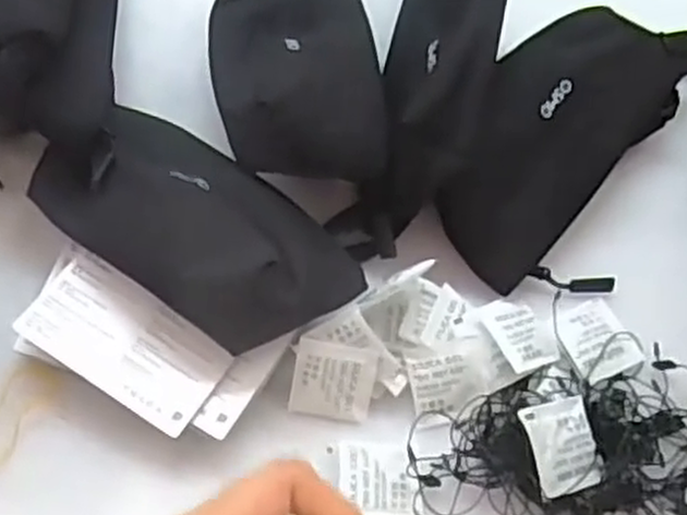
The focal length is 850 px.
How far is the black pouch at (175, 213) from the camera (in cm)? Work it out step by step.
Edge pixels: (55, 143), (307, 323)
Real span: about 15.7 cm
Apparent span = sqrt((307 - 55)^2 + (323 - 143)^2) = 310 px
Depth = focal length * real span / apparent span = 850 * 15.7 / 310 = 43.0 cm
